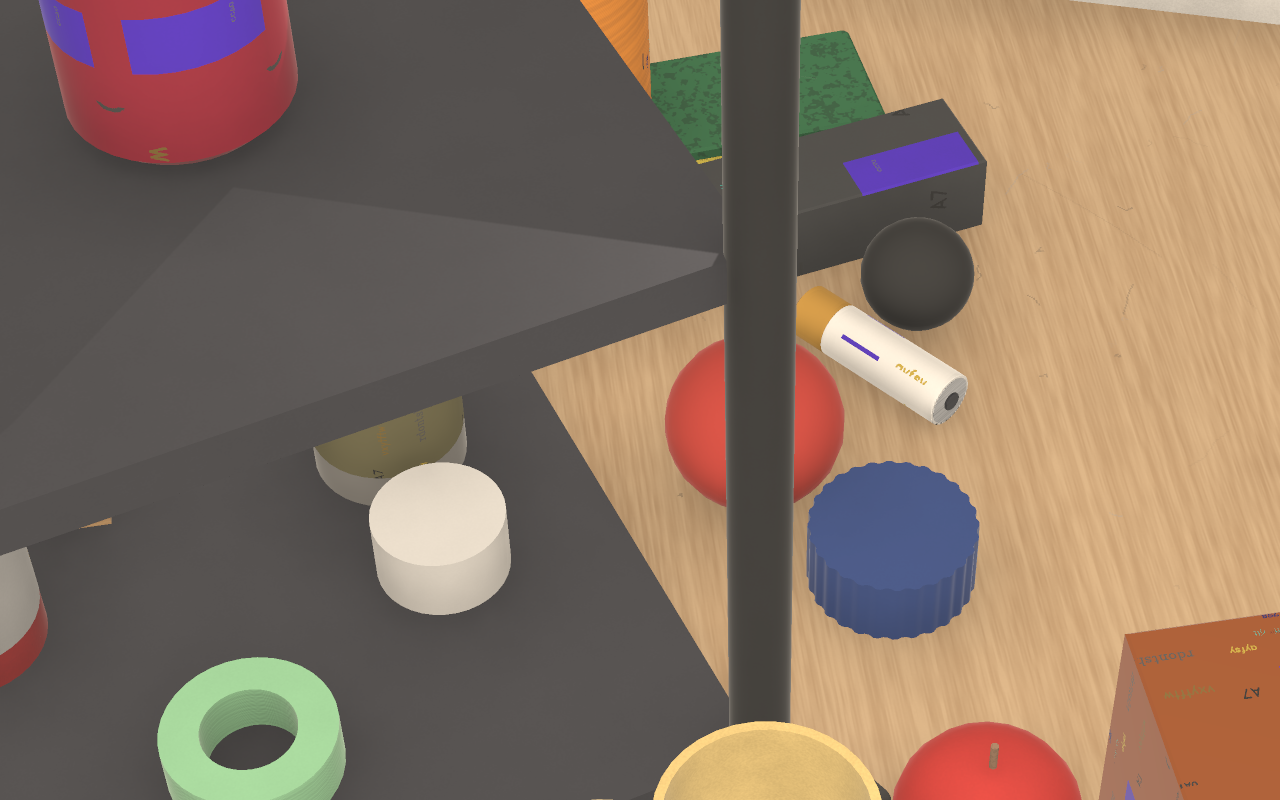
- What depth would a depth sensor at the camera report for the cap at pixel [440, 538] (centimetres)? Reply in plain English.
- The depth is 90.8 cm.
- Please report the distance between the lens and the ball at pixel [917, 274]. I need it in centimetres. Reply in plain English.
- Maybe 99.7 cm.
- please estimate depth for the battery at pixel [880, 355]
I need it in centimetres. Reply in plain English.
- 99.3 cm.
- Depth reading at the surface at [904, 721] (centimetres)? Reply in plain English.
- The depth is 90.2 cm.
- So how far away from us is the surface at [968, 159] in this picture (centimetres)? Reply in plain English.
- Approximately 104.3 cm.
